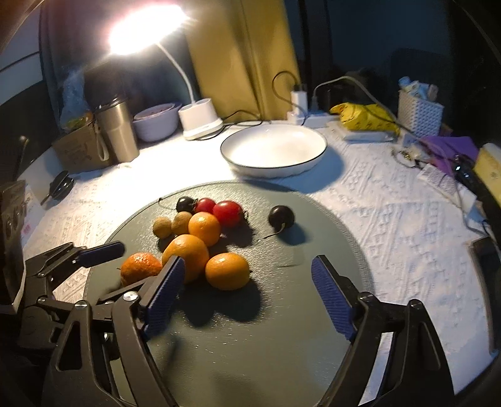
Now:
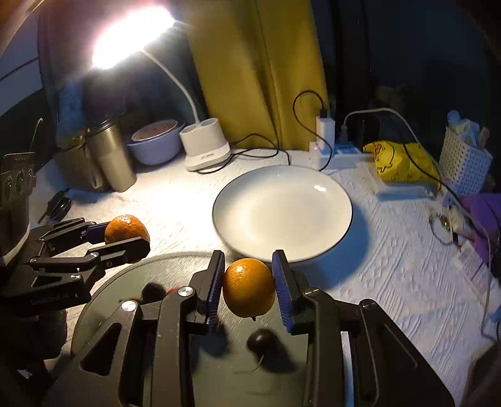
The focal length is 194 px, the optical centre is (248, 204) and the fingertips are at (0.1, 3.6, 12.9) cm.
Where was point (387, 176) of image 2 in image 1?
[351, 125]
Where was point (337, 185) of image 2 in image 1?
[312, 132]
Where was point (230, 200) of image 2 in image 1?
[232, 145]
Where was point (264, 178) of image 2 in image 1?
[255, 132]
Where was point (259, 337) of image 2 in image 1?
[275, 210]
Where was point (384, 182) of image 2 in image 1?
[349, 130]
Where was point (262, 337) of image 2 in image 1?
[278, 209]
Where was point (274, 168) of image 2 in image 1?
[262, 125]
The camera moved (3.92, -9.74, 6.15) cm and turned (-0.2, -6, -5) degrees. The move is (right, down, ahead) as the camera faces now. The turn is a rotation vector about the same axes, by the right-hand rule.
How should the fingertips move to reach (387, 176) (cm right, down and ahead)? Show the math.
Same point in image 1: (351, 125)
Lens distortion: too large to triangulate
Depth ~ 24.0 cm
Right of the camera ~ 21.6 cm
Down from the camera ~ -4.4 cm
From the fingertips = (right, down, depth) - fingertips = (21.6, -4.4, 24.0) - (0.1, 3.6, 12.9) = (21.5, -8.0, 11.1) cm
Would the fingertips close on that exact spot? no
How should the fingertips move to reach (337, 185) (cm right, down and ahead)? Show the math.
Same point in image 1: (312, 132)
Lens distortion: too large to triangulate
Depth ~ 24.8 cm
Right of the camera ~ 12.4 cm
Down from the camera ~ -2.6 cm
From the fingertips = (right, down, depth) - fingertips = (12.4, -2.6, 24.8) - (0.1, 3.6, 12.9) = (12.3, -6.2, 11.9) cm
Would the fingertips close on that exact spot? no
